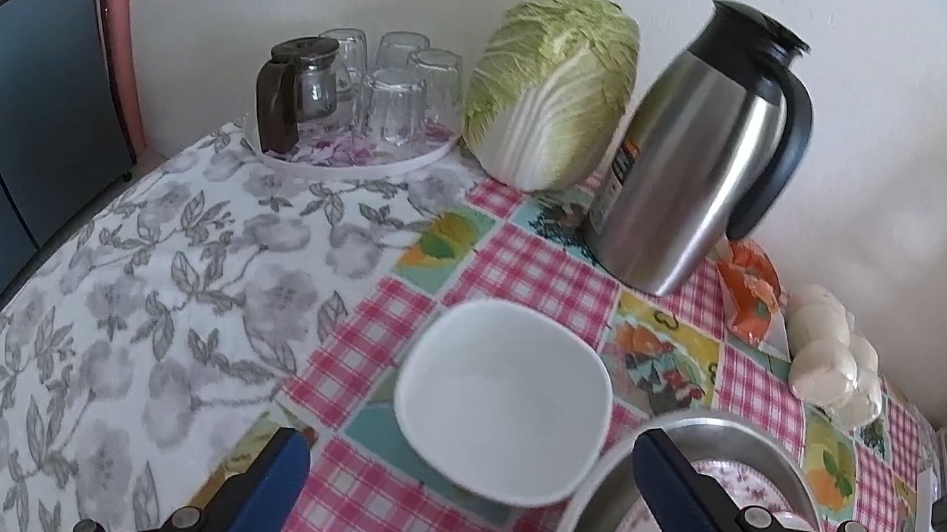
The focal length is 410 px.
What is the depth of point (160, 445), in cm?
20.1
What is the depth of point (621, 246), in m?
0.345
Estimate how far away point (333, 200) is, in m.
0.357
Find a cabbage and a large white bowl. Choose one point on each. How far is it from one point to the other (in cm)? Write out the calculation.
Cabbage: at (552, 81), depth ≈ 28.4 cm
Large white bowl: at (504, 400), depth ≈ 26.6 cm
Gap across the image ≈ 25.1 cm
Depth gap = 28.4 - 26.6 = 1.8 cm
Straight-line distance = √(gap across the image² + depth gap²) = √(25.1² + 1.8²) = 25.2 cm
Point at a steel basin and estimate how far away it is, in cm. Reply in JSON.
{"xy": [600, 504], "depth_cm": 18.0}
